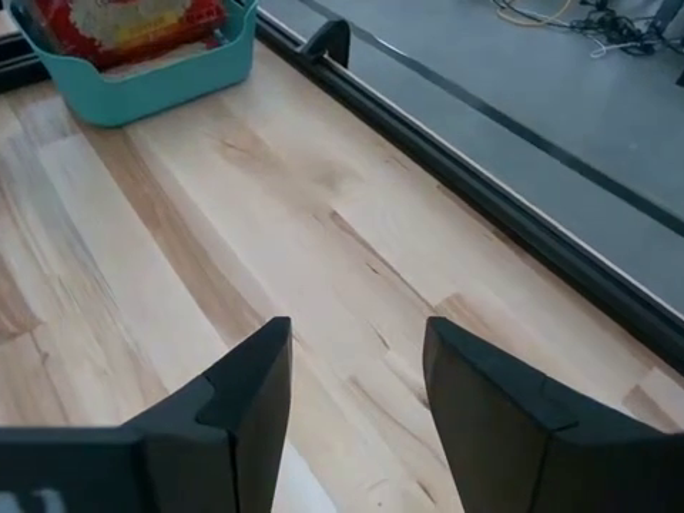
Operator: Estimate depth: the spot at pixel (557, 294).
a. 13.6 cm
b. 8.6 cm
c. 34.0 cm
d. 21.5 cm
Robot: c
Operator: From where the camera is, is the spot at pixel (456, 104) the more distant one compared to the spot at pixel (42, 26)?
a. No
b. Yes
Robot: b
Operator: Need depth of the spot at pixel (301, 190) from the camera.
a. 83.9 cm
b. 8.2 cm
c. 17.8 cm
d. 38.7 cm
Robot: d
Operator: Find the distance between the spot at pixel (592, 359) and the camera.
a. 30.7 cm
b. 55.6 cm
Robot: a
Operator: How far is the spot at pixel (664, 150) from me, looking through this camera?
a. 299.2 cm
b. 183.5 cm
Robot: b
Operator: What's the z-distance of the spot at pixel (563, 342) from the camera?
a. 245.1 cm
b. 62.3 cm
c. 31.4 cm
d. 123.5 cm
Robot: c
